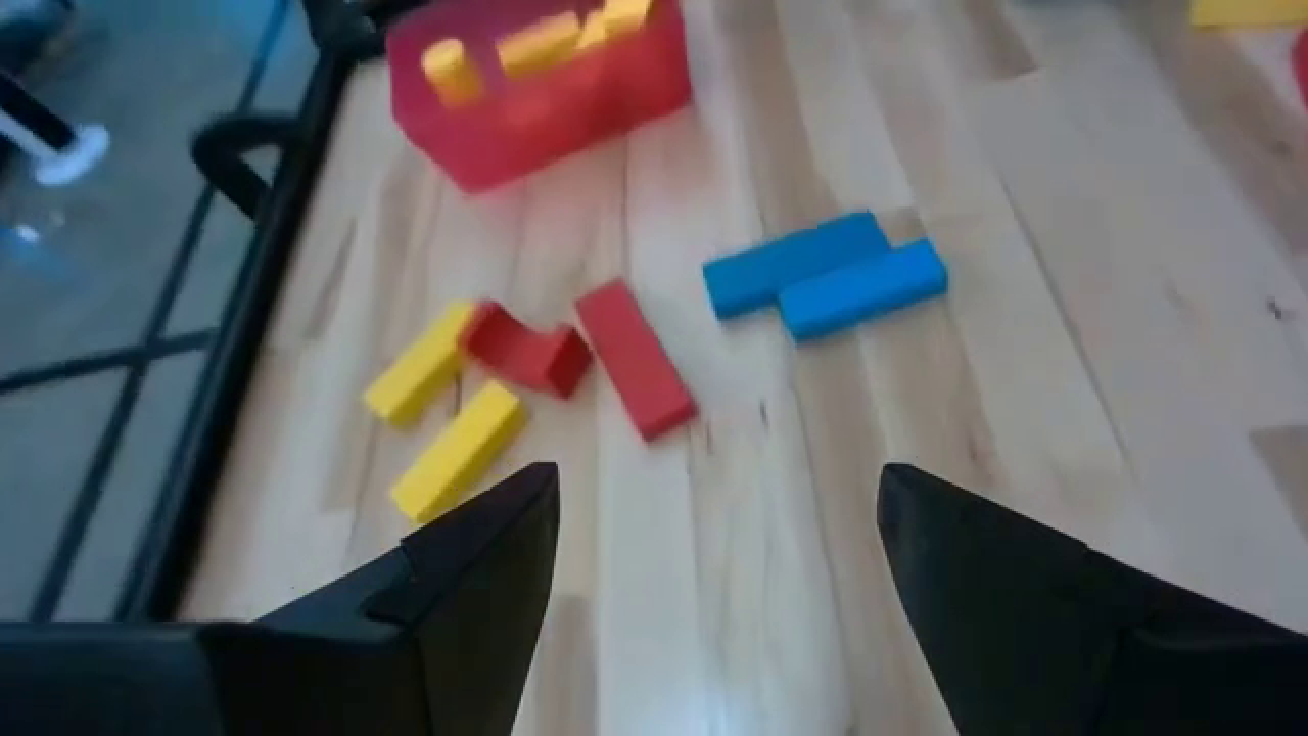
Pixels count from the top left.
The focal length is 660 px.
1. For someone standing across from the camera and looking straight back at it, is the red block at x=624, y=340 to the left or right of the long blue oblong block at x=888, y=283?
right
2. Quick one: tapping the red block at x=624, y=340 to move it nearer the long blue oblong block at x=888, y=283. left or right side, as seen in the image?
left
